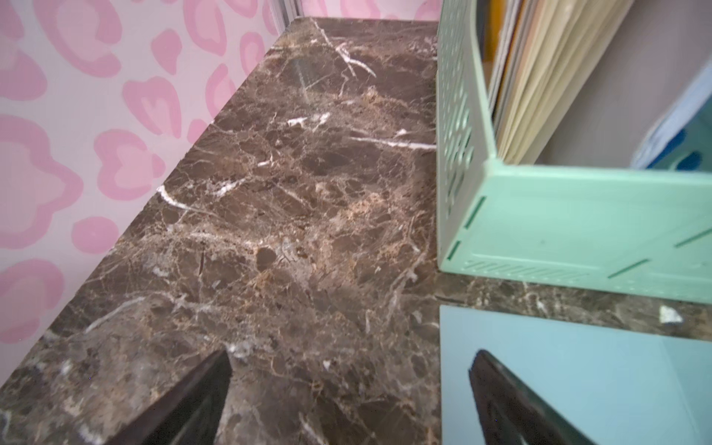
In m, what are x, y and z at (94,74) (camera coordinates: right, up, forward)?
(-0.224, 0.122, 0.220)

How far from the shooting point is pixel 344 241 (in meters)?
0.181

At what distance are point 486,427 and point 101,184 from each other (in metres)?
0.340

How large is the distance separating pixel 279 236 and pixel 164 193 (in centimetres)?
12.9

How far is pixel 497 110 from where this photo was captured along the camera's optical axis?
121 millimetres

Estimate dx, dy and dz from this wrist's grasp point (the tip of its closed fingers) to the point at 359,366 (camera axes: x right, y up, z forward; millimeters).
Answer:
(7, -27, 47)

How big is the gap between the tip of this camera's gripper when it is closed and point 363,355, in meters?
0.055

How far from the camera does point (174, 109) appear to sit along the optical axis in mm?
283

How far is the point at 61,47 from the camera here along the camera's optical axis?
0.198m

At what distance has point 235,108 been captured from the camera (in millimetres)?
284

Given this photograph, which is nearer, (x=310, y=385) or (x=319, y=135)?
(x=310, y=385)

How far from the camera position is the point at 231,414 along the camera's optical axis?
0.455 feet

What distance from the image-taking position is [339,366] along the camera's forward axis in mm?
143

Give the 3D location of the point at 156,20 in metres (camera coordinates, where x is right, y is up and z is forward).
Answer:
(-0.191, 0.189, 0.248)

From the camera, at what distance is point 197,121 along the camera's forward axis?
306mm

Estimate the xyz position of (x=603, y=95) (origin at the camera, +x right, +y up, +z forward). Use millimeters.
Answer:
(99, 45, 96)

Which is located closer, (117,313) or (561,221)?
(561,221)

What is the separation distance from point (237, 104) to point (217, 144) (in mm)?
62

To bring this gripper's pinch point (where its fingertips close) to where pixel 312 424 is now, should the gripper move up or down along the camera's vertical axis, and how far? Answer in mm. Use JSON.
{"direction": "down", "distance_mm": 50}

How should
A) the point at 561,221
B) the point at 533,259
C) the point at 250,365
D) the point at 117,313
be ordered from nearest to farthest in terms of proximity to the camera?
the point at 561,221
the point at 533,259
the point at 250,365
the point at 117,313

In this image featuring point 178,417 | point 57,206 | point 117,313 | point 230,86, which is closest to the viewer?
point 178,417

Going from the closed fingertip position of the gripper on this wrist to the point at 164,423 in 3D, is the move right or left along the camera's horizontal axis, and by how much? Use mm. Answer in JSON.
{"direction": "left", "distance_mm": 46}

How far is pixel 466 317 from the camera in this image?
0.473 ft

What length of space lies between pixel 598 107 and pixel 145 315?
0.273 metres

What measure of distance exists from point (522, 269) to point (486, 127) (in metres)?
0.086

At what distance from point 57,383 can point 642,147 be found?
316 millimetres

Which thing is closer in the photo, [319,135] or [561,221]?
[561,221]
